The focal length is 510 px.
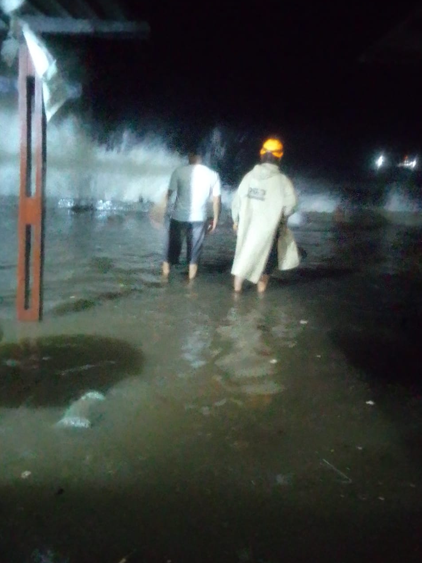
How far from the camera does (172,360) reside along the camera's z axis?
4.46 metres

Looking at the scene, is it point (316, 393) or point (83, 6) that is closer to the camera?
point (316, 393)

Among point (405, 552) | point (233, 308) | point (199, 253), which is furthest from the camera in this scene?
point (199, 253)

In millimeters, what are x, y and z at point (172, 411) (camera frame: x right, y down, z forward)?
(-262, 896, 3557)

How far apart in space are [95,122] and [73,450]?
43.5 feet

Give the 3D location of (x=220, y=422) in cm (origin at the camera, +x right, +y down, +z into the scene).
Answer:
(6, 94, 343)

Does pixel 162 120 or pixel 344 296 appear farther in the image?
pixel 162 120

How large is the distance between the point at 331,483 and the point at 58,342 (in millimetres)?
2790

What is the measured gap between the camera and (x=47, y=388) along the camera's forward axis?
3755 millimetres

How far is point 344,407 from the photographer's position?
3768 millimetres

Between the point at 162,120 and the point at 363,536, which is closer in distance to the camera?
the point at 363,536

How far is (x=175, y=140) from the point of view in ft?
52.3

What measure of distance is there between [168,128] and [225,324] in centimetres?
1165

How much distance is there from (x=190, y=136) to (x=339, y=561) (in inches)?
598

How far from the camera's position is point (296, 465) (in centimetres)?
298

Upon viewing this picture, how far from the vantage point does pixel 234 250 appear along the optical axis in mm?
10345

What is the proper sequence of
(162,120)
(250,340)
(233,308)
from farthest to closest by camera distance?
(162,120)
(233,308)
(250,340)

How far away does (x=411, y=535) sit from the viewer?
246cm

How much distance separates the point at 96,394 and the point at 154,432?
2.06 ft

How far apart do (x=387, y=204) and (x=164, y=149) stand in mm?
8064

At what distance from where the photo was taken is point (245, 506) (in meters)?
2.61

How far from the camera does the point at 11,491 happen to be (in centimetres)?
263

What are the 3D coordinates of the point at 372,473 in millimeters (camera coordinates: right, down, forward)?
(925, 1092, 2945)
